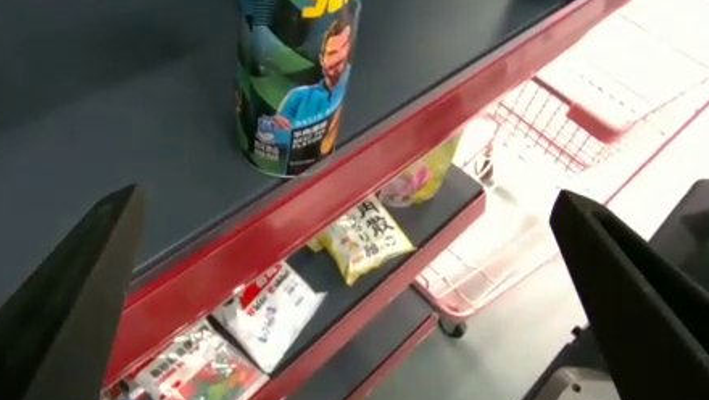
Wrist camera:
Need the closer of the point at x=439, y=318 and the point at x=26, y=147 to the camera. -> The point at x=26, y=147 is nearer.
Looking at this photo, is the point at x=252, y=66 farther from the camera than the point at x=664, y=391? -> yes
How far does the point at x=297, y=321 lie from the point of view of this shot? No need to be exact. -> About 70 centimetres from the camera.
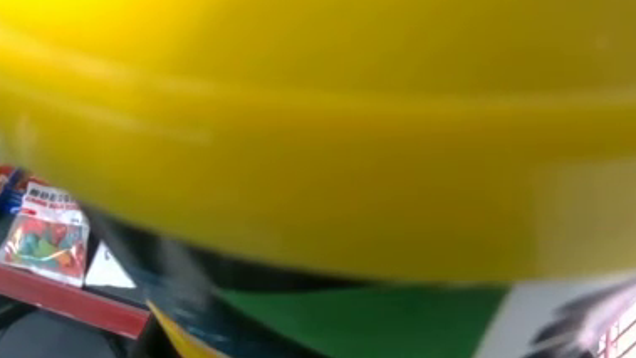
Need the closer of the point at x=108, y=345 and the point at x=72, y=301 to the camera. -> The point at x=72, y=301 is nearer.
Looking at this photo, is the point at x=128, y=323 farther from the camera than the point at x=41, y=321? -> no
